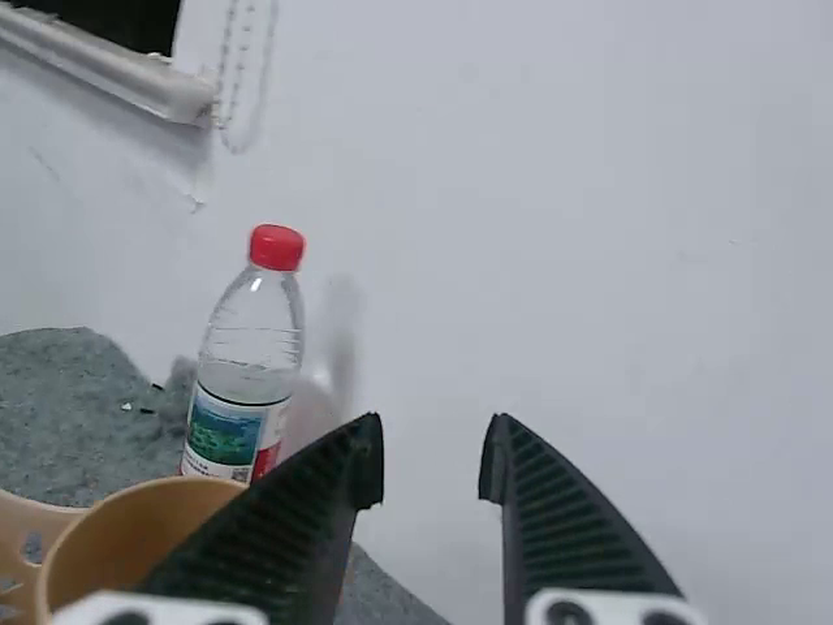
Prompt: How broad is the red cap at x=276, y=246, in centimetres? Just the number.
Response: 2.9

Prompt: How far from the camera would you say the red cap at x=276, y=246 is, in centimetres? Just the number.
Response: 32.1

